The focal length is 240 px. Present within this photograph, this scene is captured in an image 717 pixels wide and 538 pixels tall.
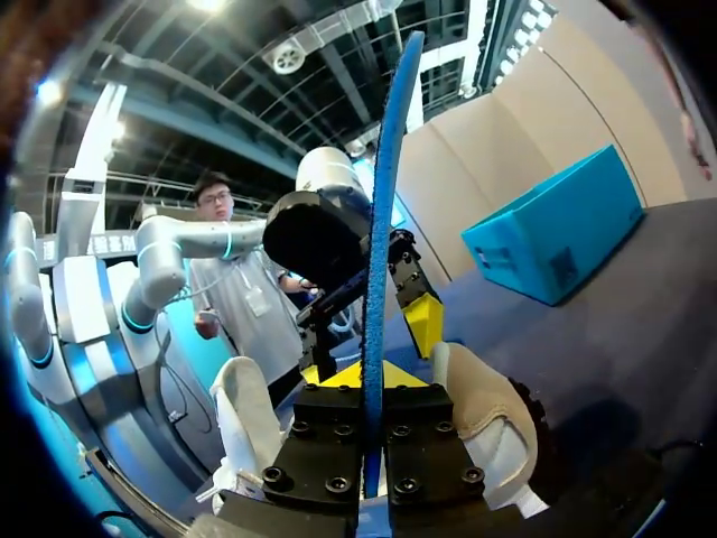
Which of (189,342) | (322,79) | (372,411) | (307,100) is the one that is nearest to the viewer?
(372,411)

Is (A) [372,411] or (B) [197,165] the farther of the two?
(B) [197,165]

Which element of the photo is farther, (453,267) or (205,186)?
(453,267)

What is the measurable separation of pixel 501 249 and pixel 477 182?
67.71 inches

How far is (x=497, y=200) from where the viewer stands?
173.6cm

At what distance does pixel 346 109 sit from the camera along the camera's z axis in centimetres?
448.3

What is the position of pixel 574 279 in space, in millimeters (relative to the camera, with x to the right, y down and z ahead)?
(275, 5, 239)

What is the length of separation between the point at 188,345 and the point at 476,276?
252.2 centimetres

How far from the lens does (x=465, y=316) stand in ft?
1.454

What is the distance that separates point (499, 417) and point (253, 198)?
6523mm

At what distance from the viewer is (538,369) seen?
17.8cm

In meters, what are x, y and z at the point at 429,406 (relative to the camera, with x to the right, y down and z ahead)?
(0.019, 0.045, 0.070)

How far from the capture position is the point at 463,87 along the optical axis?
423.9 centimetres

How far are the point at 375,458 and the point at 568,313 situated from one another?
0.276 metres

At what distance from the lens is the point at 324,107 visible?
4.062 meters

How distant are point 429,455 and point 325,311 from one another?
6.98 inches

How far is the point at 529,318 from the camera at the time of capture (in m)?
0.273

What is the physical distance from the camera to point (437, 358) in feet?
0.319

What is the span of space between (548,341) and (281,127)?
5428mm

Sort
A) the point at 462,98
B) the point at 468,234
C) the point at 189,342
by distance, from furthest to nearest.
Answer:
the point at 462,98 > the point at 189,342 > the point at 468,234

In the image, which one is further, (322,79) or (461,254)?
(322,79)

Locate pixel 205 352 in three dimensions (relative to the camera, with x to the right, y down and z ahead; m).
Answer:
(-1.766, 0.804, 1.914)

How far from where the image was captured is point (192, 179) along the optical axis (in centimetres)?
351.1
